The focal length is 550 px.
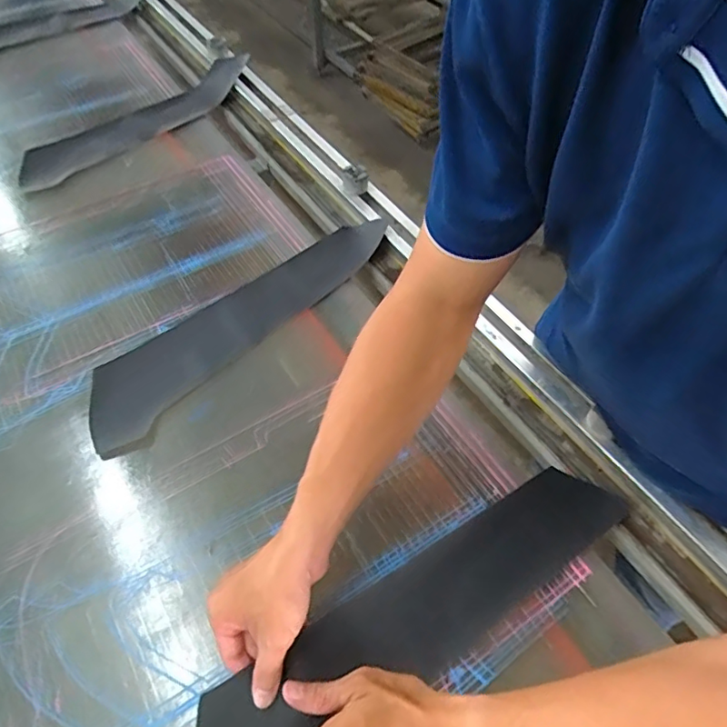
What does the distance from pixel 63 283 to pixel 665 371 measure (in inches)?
28.88

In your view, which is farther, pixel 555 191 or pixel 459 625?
pixel 459 625

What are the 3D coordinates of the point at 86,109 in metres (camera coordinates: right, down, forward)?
(-0.498, -0.457, 0.985)

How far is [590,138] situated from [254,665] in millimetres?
453

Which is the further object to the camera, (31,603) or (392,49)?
(392,49)

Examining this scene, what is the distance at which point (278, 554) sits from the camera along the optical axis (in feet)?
1.451

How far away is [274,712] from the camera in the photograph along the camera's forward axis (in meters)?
0.453

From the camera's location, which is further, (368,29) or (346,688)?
(368,29)

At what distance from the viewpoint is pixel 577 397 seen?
643mm

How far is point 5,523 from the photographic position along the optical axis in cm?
55.7

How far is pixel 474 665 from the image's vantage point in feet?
1.590

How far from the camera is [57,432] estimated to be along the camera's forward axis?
0.618 metres

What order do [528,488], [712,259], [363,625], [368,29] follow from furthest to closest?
[368,29]
[528,488]
[363,625]
[712,259]

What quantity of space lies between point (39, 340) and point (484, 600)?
61.0 cm

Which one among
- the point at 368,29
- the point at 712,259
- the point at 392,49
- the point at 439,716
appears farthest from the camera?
the point at 368,29

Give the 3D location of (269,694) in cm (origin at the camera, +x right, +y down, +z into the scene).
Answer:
(-7.8, 27.4, 45.3)

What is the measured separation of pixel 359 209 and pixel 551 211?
48.9cm

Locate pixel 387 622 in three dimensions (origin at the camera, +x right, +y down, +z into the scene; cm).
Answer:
(2.1, 23.1, 48.8)

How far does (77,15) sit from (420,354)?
3.983 feet

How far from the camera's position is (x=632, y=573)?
85.1 cm

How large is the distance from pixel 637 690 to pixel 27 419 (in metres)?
0.641

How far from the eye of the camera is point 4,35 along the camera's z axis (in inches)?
45.30

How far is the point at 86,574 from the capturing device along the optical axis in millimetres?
529
